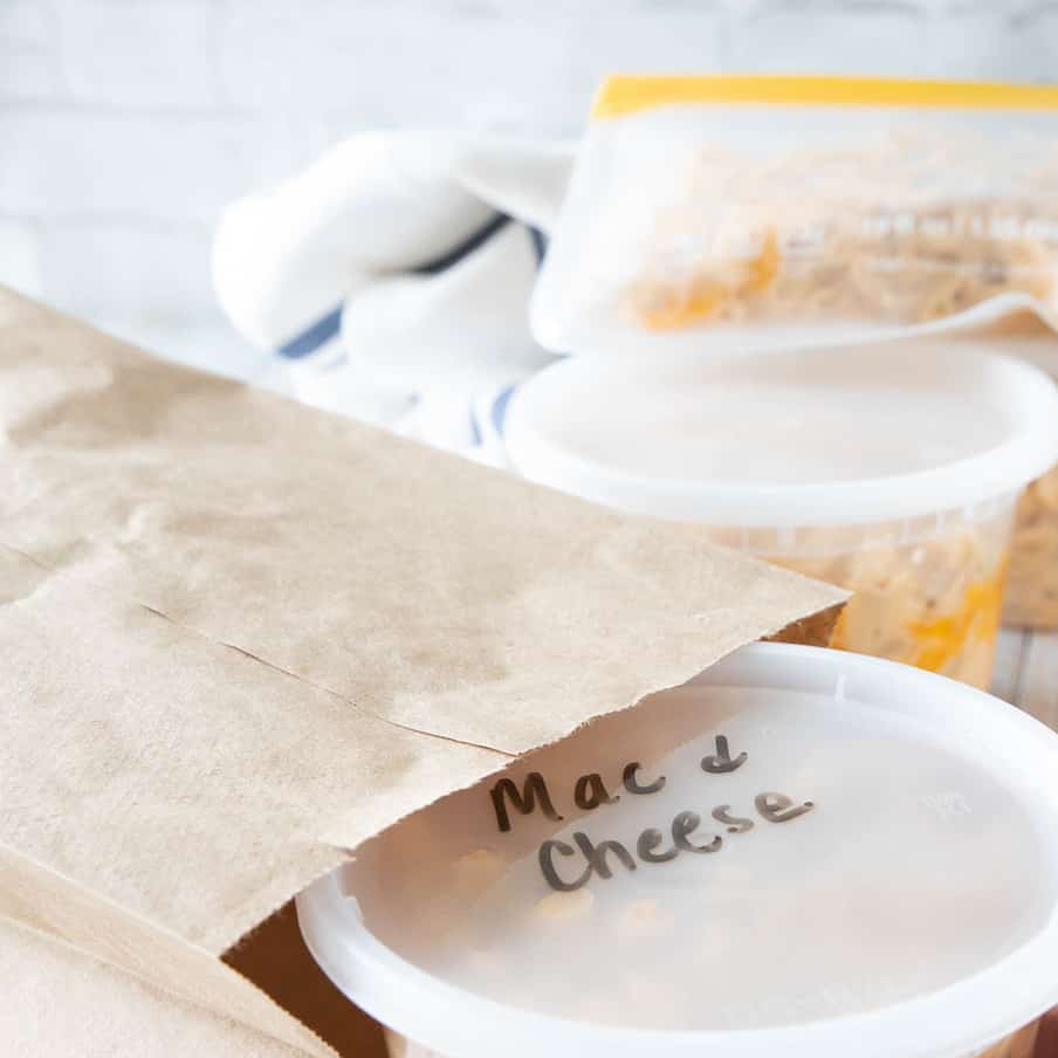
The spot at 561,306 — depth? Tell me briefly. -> I'd estimate 61.9 cm.
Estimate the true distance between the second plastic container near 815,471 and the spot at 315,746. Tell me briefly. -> I'd say 19.0 cm.
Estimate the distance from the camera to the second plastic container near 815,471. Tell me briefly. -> I'd estimate 56.3 cm.
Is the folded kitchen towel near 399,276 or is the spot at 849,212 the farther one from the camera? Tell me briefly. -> The folded kitchen towel near 399,276.
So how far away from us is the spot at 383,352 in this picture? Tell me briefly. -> Estimated at 72.2 cm.
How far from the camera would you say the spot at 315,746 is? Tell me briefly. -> It's about 40.1 cm away.
